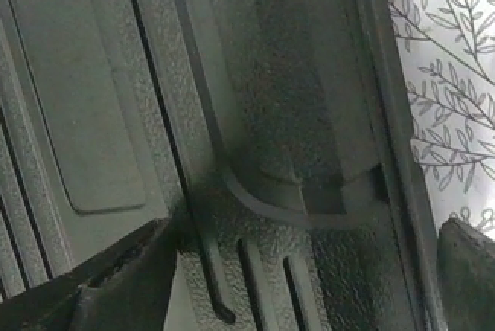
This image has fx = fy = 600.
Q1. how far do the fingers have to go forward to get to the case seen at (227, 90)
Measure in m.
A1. 0.015

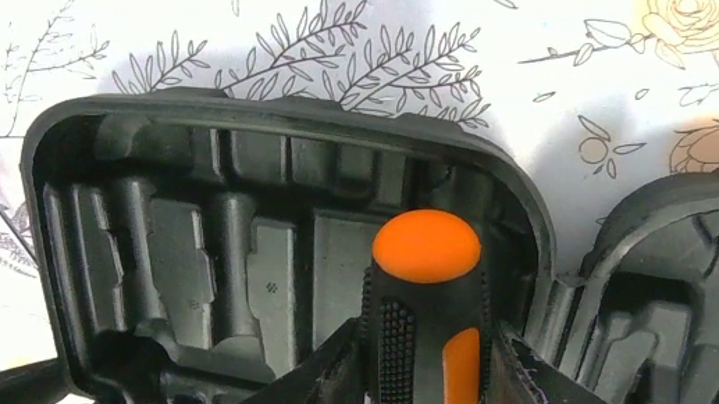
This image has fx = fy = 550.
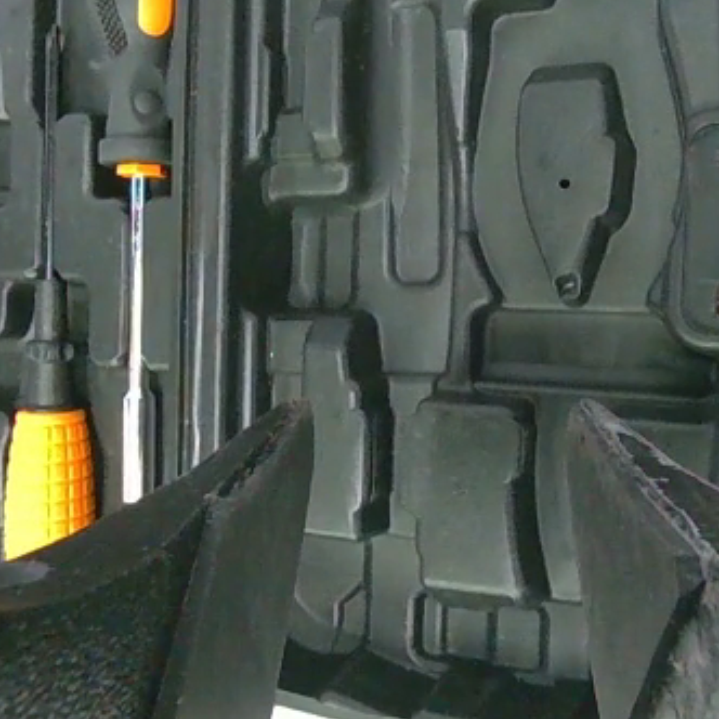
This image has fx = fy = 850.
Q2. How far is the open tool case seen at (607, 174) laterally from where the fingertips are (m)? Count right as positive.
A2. 0.041

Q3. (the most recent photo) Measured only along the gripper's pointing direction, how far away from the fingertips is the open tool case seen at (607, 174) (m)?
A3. 0.077

